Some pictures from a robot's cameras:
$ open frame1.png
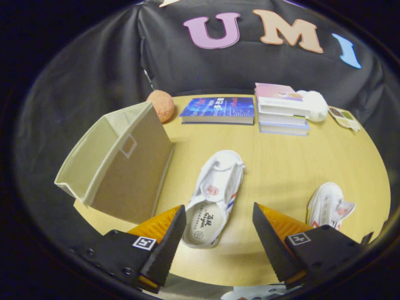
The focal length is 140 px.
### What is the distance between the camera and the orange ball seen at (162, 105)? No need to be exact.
50cm, roughly.

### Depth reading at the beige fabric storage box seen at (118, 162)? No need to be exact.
I'd estimate 20cm.

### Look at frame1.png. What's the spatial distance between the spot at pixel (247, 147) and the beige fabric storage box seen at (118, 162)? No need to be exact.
Straight line: 31cm.

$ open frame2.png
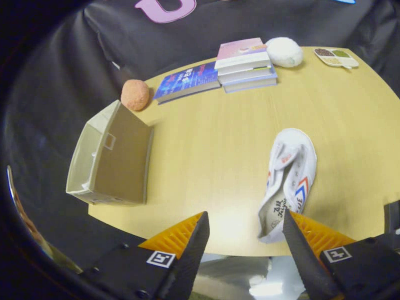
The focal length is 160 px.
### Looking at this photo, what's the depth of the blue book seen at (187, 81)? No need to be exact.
That's 55cm.

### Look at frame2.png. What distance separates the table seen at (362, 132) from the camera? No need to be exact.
That's 24cm.

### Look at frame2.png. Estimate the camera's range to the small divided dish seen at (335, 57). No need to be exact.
That's 35cm.

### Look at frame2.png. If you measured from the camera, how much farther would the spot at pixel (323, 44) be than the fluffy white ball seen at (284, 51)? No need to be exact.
About 8cm further away.

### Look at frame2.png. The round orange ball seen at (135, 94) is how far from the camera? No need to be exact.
Its depth is about 61cm.

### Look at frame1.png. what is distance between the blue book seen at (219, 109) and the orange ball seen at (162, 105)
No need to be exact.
Looks like 23cm.

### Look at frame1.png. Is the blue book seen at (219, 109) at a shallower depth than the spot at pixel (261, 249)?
no

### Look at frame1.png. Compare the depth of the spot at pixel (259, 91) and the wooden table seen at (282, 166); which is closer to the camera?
The wooden table seen at (282, 166) sits closer.

